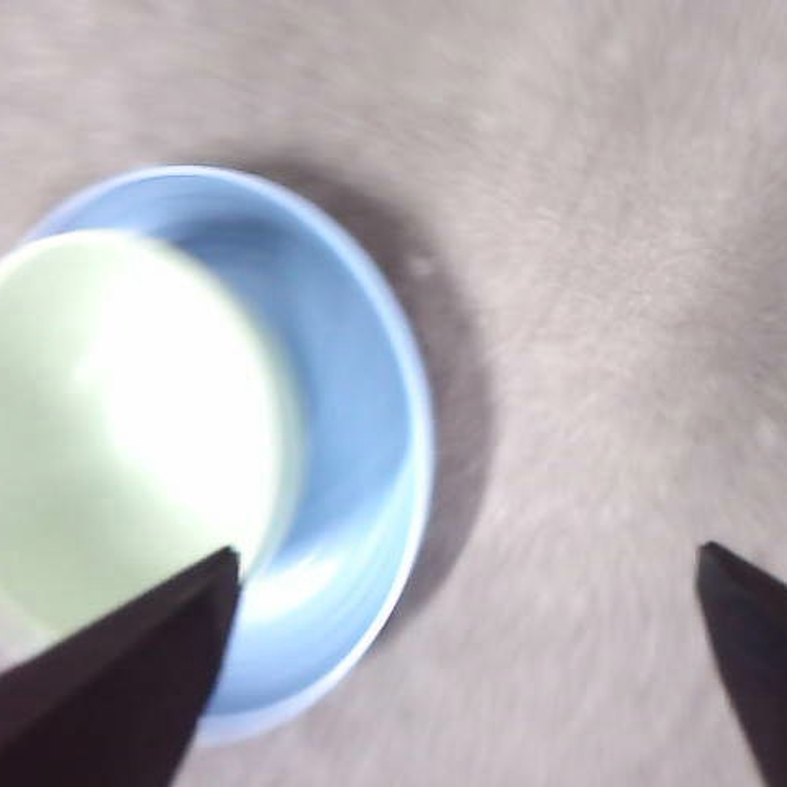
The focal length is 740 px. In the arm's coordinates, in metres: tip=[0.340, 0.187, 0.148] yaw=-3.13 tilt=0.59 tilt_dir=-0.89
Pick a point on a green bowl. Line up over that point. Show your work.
Green bowl: at (104, 436)
Where the gripper would land: (611, 515)
Offset right in the picture ≈ -0.187 m
Offset up in the picture ≈ 0.022 m
Picture right, in the arm's axes = (cos(yaw), sin(yaw)) = (cos(-3.13), sin(-3.13)) = (-1.000, -0.012)
Picture up, in the arm's axes = (-sin(yaw), cos(yaw)) = (0.012, -1.000)
Move = offset right · picture right + offset up · picture up = -0.187 · (-1.000, -0.012) + 0.022 · (0.012, -1.000) = (0.187, -0.020) m
Goal = tip + move = (0.340, 0.187) + (0.187, -0.020) = (0.527, 0.167) m
Distance to move = √(0.187² + (-0.020)²) = 0.188 m
Lined up before moving (within 0.02 m)? 0.188 ≥ 0.02, so no
